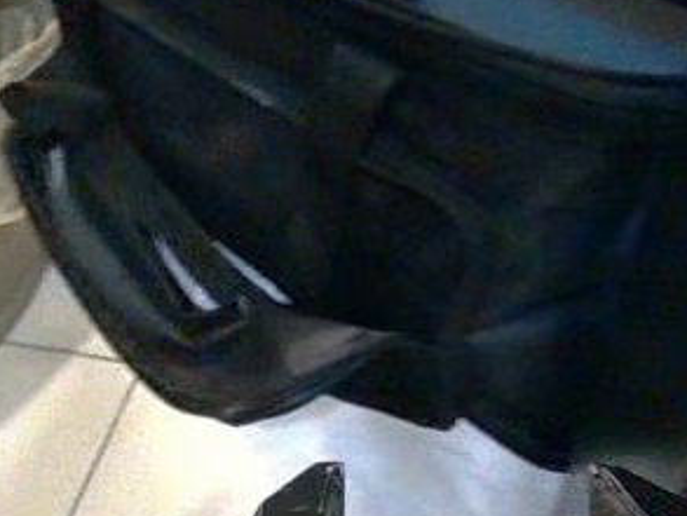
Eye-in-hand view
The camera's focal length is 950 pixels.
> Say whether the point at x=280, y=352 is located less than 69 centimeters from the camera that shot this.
Yes
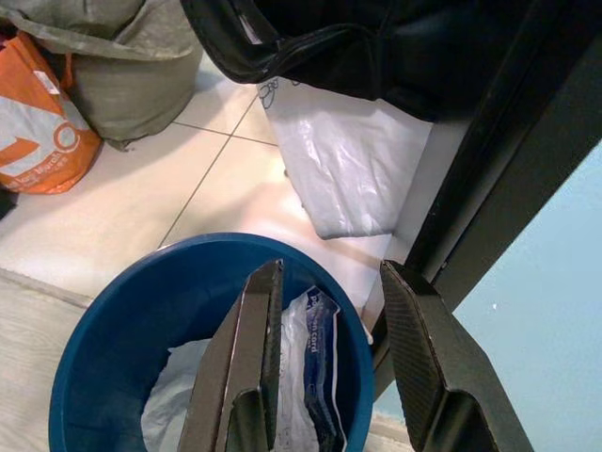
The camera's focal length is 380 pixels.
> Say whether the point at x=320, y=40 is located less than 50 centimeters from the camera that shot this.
Yes
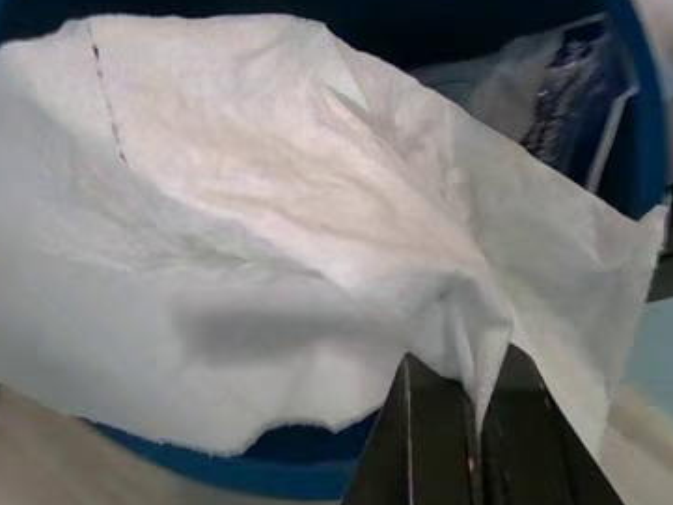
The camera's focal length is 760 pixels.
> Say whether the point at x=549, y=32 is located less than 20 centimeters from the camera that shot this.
No
